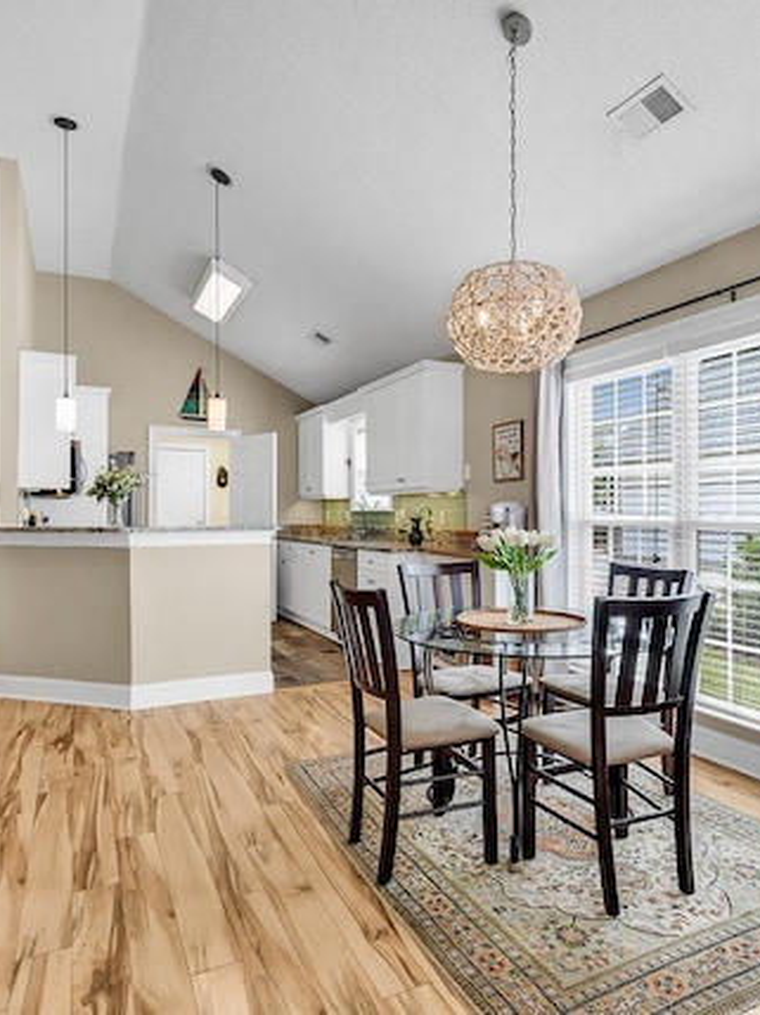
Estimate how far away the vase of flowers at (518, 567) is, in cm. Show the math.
Edge pixels: (516, 526), (516, 623)
Real span ≈ 35.9 cm
Span in pixels = 623 − 526 = 97 px
Focal length ≈ 690 px
Depth = focal length × real span / span in pixels = 690 × 35.9 / 97 = 255.4 cm
